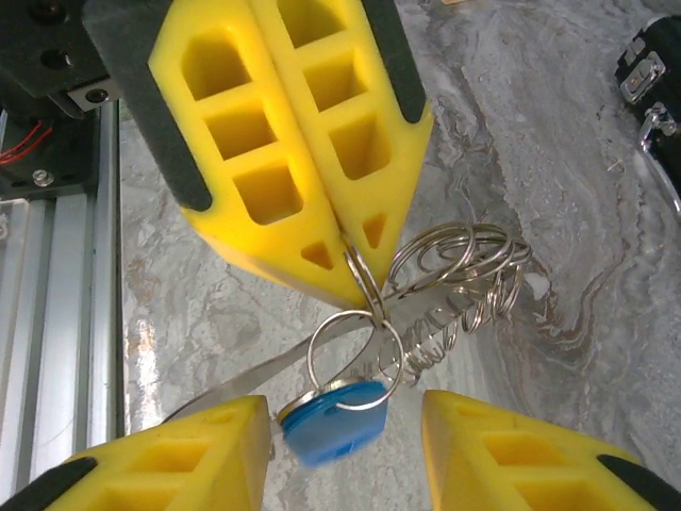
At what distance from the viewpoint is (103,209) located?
318mm

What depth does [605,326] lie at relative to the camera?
0.294 m

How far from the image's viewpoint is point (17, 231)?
0.302 meters

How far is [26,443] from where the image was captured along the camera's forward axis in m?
0.236

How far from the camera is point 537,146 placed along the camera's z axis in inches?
14.91

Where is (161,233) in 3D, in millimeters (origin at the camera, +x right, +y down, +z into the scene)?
(-135, -17, 309)

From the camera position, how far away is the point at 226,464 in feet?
0.210

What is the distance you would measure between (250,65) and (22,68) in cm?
5.7

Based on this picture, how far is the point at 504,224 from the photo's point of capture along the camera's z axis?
0.333 meters

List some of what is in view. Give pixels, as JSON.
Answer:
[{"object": "thin silver wire keyring", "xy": [354, 349]}, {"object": "blue-headed silver key", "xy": [335, 428]}]

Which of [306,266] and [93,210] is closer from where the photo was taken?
[306,266]

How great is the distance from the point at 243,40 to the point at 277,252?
0.038m

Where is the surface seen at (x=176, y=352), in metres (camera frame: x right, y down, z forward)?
(-0.106, 0.062, 0.266)

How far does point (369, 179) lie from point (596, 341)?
0.918 ft

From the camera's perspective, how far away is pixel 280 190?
0.083 metres

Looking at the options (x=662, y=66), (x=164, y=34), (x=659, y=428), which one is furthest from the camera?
(x=662, y=66)

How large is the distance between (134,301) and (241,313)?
73mm

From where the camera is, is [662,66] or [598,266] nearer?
[598,266]
